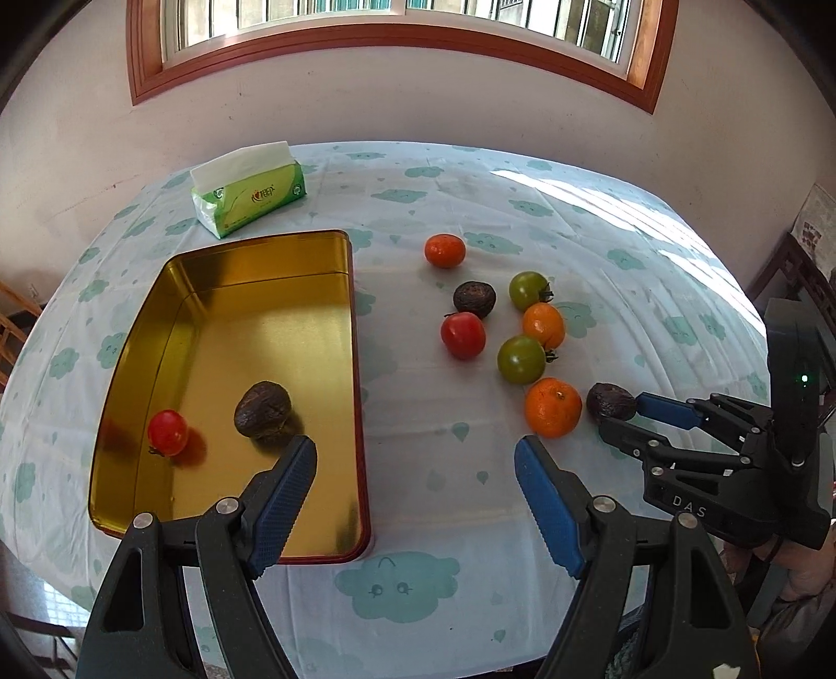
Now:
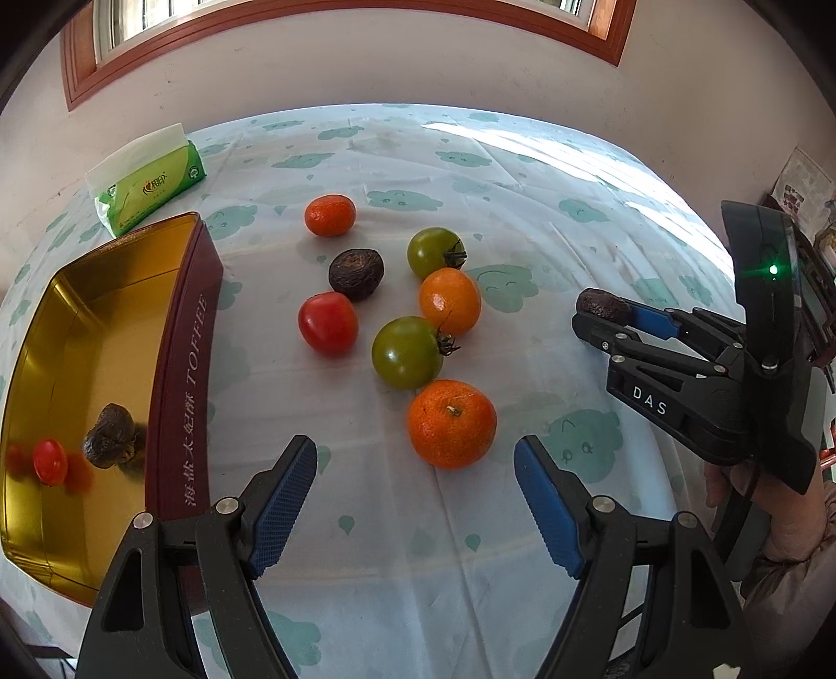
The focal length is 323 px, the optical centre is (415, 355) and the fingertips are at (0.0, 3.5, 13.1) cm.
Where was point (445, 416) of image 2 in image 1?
[555, 398]
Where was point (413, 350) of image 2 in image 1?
[530, 357]
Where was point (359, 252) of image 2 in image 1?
[478, 284]
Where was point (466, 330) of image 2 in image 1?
[555, 347]
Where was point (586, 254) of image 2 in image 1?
[628, 296]
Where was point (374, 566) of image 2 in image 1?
[503, 508]
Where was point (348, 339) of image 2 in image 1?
[479, 348]
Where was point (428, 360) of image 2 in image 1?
[539, 364]
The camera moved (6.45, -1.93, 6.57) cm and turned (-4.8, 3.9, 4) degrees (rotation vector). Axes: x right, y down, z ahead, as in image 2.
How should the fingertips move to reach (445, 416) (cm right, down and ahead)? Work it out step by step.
Same point in image 1: (555, 398)
Lens distortion: too large to triangulate
Estimated depth ≈ 13.1 cm
Right of the camera = (x − centre x) × depth / focal length = (445 − 415) × 13.1 / 323 = 1.2 cm
Down from the camera = (y − centre y) × depth / focal length = (416 − 355) × 13.1 / 323 = 2.5 cm
Offset = (right, down, depth) − fingertips = (1.2, 2.5, 13.1) − (0.0, 3.5, 13.1) = (1.2, -1.0, 0.0) cm
Between the fingers? yes
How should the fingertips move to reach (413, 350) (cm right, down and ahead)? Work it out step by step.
Same point in image 1: (530, 357)
Lens distortion: too large to triangulate
Estimated depth ≈ 14.6 cm
Right of the camera = (x − centre x) × depth / focal length = (413 − 415) × 14.6 / 323 = -0.1 cm
Down from the camera = (y − centre y) × depth / focal length = (350 − 355) × 14.6 / 323 = -0.2 cm
Offset = (right, down, depth) − fingertips = (-0.1, -0.2, 14.6) − (0.0, 3.5, 13.1) = (-0.1, -3.7, 1.5) cm
Between the fingers? no
